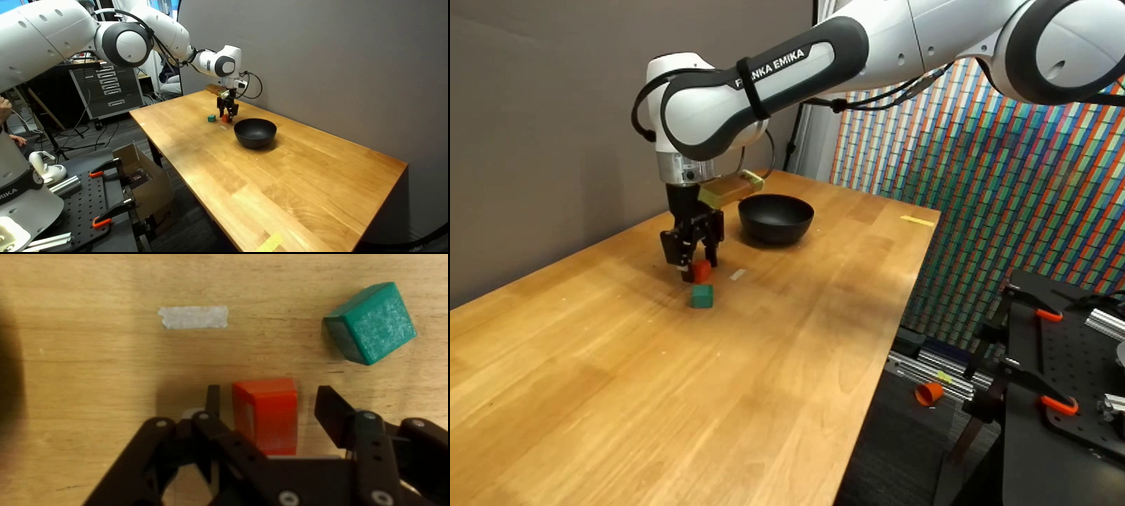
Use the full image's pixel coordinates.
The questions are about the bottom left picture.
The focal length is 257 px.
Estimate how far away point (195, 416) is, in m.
0.120
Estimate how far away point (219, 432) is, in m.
0.105
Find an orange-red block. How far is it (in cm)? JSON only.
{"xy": [276, 422], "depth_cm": 13.7}
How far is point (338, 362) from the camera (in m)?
0.166
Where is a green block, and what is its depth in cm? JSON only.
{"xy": [379, 326], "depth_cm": 13.8}
